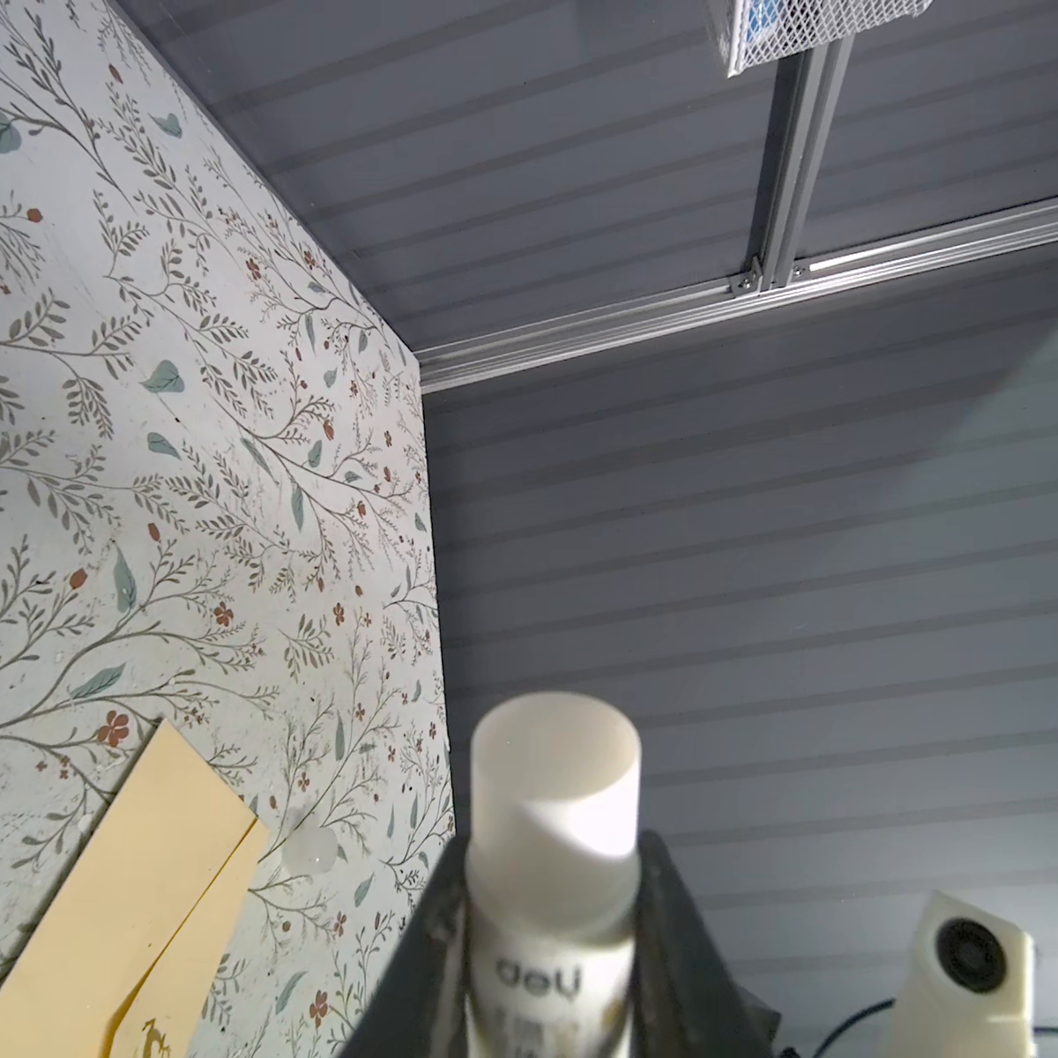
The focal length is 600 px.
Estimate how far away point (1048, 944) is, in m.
0.539
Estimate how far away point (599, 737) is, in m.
0.079
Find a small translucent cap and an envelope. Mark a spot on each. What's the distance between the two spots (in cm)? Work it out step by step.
Small translucent cap: pixel (553, 846), depth ≈ 7.2 cm
Envelope: pixel (106, 986), depth ≈ 25.4 cm
Offset in the image plane ≈ 24.1 cm
Depth offset = 25.4 - 7.2 = 18.2 cm
Distance = sqrt(offset in the image plane^2 + depth offset^2) = sqrt(24.1^2 + 18.2^2) = 30.2 cm
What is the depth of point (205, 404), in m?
0.376
